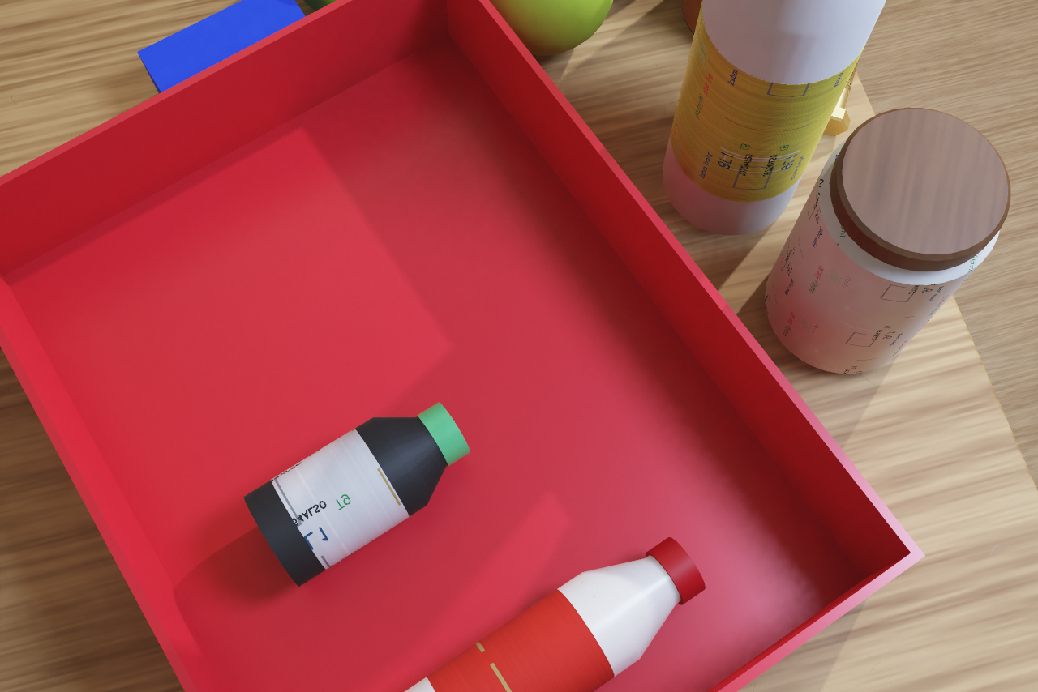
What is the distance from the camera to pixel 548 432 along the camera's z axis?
59.7 cm

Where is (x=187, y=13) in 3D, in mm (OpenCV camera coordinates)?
(-202, -203, 693)

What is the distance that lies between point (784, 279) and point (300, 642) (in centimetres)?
30.2

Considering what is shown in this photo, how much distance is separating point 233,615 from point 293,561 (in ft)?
0.197

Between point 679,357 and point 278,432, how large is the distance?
0.711 ft

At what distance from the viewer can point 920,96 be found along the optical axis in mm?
1573

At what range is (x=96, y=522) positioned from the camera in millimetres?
507

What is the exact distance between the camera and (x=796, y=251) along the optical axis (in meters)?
0.551

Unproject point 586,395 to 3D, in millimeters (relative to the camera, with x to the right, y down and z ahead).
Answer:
(36, 26, 604)

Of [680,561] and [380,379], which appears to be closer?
[680,561]

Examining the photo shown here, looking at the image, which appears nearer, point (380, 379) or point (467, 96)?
point (380, 379)

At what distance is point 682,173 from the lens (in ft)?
2.008

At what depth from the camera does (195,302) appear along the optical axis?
62.3 cm

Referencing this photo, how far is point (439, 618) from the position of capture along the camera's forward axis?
1.848 ft

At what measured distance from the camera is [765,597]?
0.567 metres

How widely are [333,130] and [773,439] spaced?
12.02 inches

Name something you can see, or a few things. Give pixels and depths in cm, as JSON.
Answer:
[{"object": "jar", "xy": [886, 238], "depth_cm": 48.1}]

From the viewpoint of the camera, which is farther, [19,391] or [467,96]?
[467,96]
